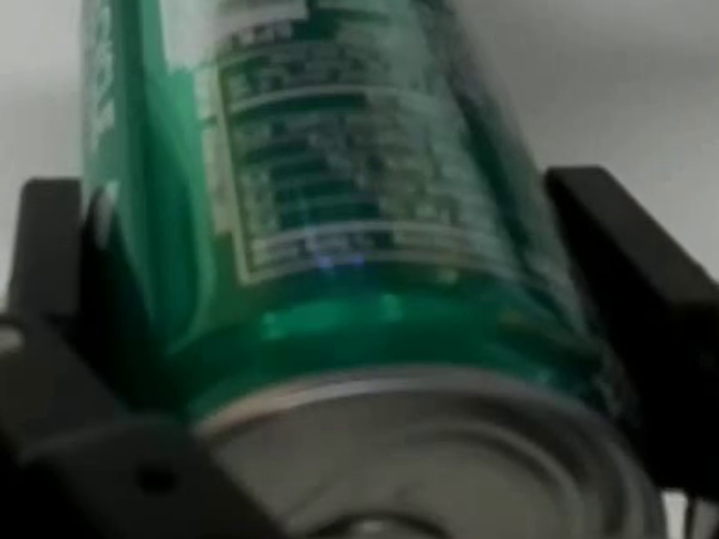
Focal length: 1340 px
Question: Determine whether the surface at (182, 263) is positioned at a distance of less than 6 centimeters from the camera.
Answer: No.

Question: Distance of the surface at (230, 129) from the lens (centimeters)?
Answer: About 14.5 centimeters.

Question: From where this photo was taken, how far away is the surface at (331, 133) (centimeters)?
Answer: About 14.2 centimeters.

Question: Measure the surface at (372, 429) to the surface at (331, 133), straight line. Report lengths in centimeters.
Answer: About 3.3 centimeters.

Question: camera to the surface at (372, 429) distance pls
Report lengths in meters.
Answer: About 0.127 meters.

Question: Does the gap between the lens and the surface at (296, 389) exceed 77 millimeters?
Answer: Yes.

